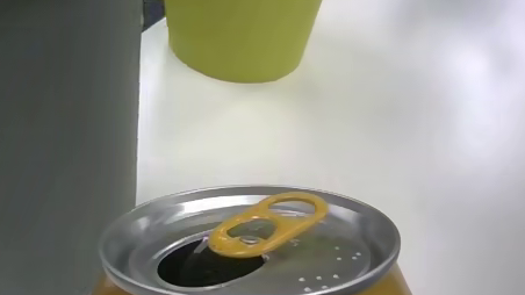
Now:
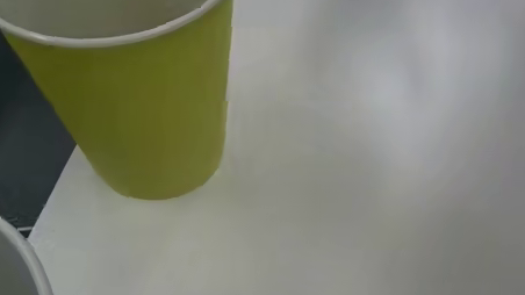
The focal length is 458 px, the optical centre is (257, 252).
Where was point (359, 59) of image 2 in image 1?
[444, 35]
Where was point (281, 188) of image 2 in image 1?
[348, 106]
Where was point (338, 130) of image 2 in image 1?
[414, 79]
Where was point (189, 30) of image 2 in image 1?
out of view
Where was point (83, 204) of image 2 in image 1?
[142, 65]
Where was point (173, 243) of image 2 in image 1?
[225, 117]
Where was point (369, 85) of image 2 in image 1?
[451, 56]
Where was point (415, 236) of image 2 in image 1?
[481, 180]
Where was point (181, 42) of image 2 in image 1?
out of view
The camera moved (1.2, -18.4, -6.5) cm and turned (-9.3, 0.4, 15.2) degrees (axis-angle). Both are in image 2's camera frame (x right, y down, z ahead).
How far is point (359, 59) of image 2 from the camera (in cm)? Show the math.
In image 1: (444, 35)
Lens distortion: small
With the camera's turn undone = (444, 35) rotated by (9.3, -0.4, -15.2) degrees = (380, -111)
Shift in y = -111 − 59 = -170 px
Pixels from centre = -111 − 252 = -363 px
Depth = (focal length × move down − pixels from centre × move ahead) ÷ shift = (458 × (-18.4) − (-363) × (-6.5)) ÷ (-170) = (-8427.2 − 2359.5) ÷ (-170) = -10786.7 ÷ (-170) = 63.5 cm
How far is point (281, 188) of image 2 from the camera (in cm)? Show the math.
In image 1: (348, 106)
Lens distortion: small
With the camera's turn undone = (348, 106) rotated by (9.3, -0.4, -15.2) degrees = (297, 0)
Shift in y = 0 − 188 = -188 px
Pixels from centre = 0 − 252 = -252 px
Depth = (focal length × move down − pixels from centre × move ahead) ÷ shift = (458 × (-18.4) − (-252) × (-6.5)) ÷ (-188) = (-8427.2 − 1638) ÷ (-188) = -10065.2 ÷ (-188) = 53.5 cm
